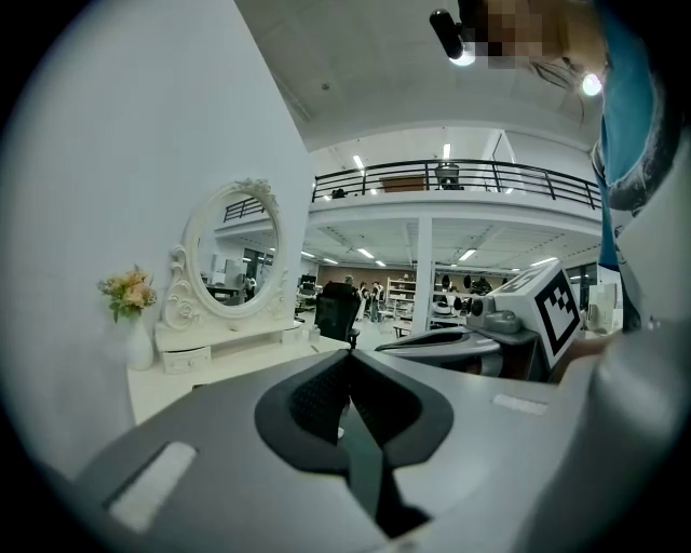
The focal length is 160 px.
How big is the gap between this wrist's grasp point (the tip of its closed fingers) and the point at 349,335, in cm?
124.0

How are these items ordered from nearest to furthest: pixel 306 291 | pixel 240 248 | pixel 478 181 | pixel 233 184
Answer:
pixel 233 184 < pixel 240 248 < pixel 478 181 < pixel 306 291

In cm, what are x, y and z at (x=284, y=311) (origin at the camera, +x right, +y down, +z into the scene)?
(-40.1, 24.5, 98.3)

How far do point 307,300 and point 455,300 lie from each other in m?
4.570

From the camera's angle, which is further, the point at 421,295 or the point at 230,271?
the point at 421,295

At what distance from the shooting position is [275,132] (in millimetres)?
754

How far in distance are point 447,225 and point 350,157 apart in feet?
12.699

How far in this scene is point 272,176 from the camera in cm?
79.6

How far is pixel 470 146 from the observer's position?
3176mm

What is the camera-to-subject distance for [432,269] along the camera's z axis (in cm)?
239.8

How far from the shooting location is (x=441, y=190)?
2.325m

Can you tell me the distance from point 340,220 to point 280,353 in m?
2.845

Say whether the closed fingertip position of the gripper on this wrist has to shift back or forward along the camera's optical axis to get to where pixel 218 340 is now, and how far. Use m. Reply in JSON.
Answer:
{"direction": "forward", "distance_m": 0.389}

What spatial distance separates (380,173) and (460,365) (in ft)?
12.140

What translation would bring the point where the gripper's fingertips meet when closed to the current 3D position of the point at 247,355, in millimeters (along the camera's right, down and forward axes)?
(-444, 309, 493)

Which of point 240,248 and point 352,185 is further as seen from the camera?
point 352,185

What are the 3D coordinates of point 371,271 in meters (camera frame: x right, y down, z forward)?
(0.946, -0.057, 6.307)

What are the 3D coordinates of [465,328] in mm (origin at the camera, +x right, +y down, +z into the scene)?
(127, 60, 149)

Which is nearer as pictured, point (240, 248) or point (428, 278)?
point (240, 248)

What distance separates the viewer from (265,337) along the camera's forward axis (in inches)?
31.94

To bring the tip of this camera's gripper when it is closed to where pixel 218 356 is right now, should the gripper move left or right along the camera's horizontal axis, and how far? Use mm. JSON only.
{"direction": "left", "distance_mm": 540}

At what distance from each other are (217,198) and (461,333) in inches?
33.93

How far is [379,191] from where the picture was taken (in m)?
3.081

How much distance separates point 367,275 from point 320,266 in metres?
1.867

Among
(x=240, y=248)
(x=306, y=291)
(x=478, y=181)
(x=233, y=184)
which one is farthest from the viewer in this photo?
(x=306, y=291)

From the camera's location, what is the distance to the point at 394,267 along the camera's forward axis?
623.4 cm

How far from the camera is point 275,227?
0.900 meters
